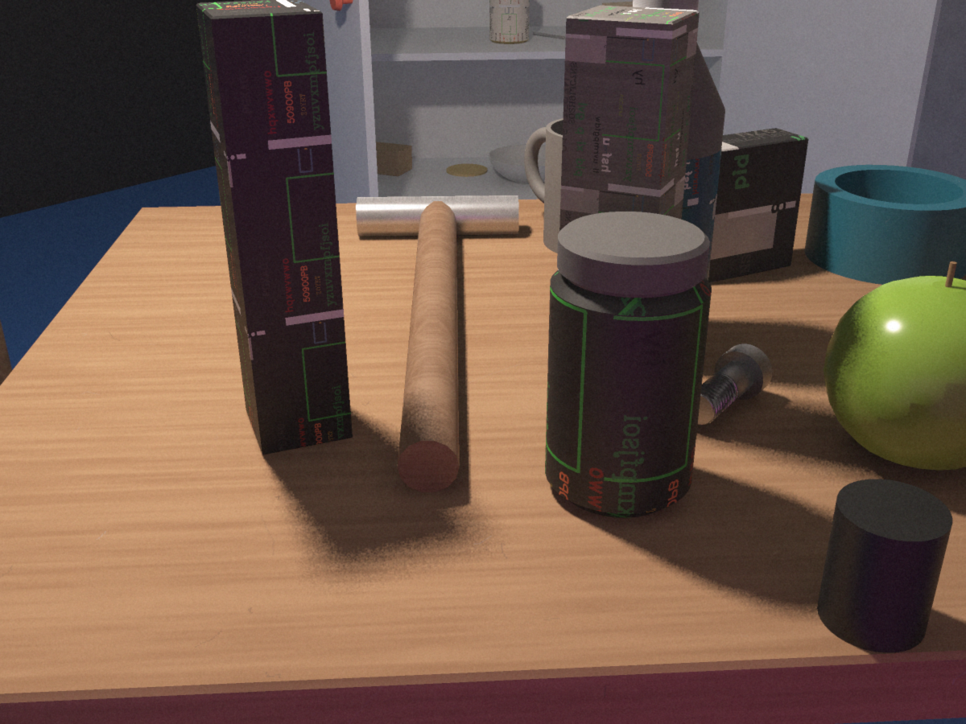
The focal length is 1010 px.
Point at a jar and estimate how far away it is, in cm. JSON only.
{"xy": [625, 361], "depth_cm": 36.1}
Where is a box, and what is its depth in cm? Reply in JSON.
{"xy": [279, 215], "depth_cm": 39.8}
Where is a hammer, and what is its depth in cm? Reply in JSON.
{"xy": [434, 319], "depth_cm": 50.8}
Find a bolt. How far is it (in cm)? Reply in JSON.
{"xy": [734, 380], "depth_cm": 46.2}
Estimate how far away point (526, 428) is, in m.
0.461
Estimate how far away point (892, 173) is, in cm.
66.9
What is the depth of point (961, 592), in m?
0.356
